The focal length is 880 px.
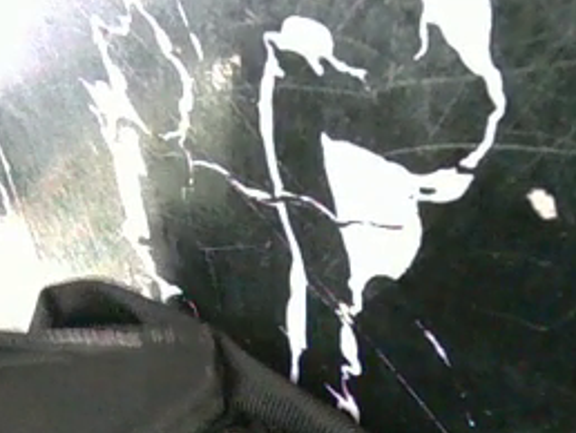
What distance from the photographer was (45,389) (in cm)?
13.2

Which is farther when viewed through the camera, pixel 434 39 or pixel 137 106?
pixel 137 106

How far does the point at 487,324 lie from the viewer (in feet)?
0.307

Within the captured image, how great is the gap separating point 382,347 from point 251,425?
0.126 feet

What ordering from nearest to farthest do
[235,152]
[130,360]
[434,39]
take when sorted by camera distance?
[434,39] < [235,152] < [130,360]

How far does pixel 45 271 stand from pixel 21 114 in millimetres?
52

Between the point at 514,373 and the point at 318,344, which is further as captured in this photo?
the point at 318,344

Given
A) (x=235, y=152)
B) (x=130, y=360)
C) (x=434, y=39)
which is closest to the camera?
(x=434, y=39)

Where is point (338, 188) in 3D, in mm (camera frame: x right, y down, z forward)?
(6, -3, 99)

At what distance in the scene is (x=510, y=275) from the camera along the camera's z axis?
0.087 m

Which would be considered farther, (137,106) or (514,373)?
(137,106)

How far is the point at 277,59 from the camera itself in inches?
3.71

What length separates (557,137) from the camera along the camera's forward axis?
74 mm

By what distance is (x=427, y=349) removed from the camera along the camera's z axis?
0.342 ft

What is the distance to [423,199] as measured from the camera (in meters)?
0.090

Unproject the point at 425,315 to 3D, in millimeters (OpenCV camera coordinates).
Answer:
(16, 12, 101)

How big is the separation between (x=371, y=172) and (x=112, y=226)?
71mm

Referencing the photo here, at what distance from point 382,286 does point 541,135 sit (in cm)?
3.4

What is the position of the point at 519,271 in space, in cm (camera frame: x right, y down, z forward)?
(2.2, 0.5, 8.6)

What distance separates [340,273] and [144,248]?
0.050 m

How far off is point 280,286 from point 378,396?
0.020m

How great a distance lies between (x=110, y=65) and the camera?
120 millimetres

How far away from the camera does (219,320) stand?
143 mm
